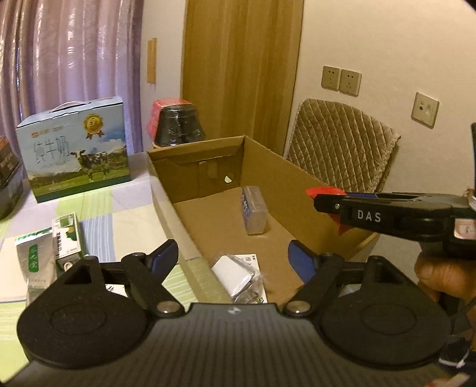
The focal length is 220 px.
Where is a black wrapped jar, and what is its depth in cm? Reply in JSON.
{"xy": [178, 123], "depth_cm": 46.6}
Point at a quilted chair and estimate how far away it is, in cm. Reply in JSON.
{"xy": [342, 143], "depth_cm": 68.5}
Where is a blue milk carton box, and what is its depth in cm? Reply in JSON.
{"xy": [74, 152], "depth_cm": 39.9}
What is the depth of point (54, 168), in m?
0.385
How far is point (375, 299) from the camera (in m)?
0.055
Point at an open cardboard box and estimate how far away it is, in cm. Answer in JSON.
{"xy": [208, 155], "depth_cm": 43.5}
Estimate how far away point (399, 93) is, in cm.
50.1
